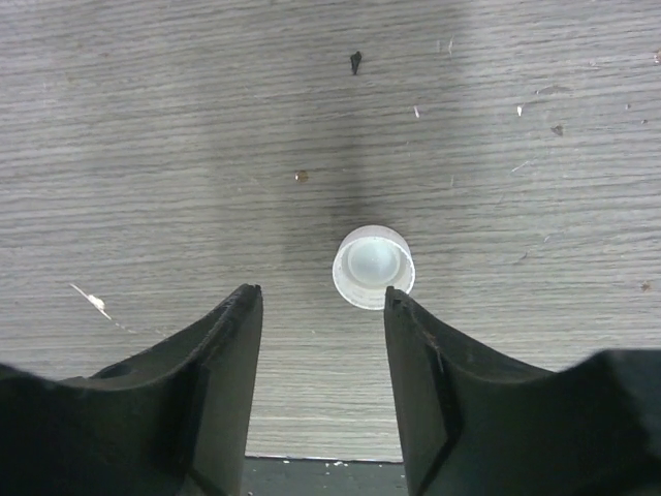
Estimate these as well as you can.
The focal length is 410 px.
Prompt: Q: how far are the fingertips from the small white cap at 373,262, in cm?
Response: around 2.7 cm

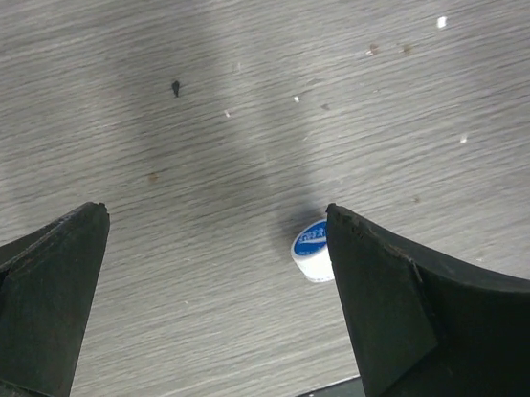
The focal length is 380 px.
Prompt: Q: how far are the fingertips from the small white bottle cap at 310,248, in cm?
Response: around 6.6 cm

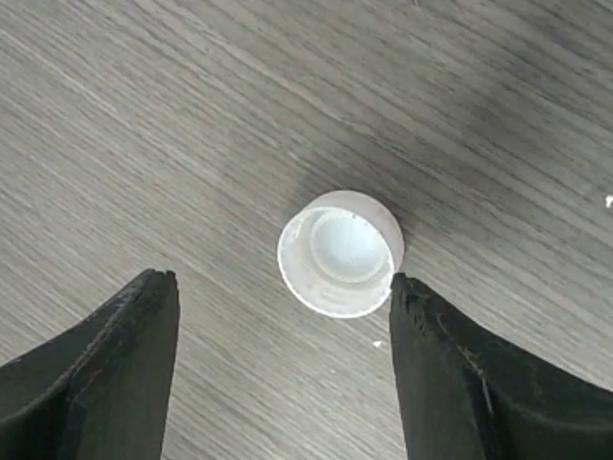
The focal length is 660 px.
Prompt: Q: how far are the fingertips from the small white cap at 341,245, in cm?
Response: around 2.7 cm

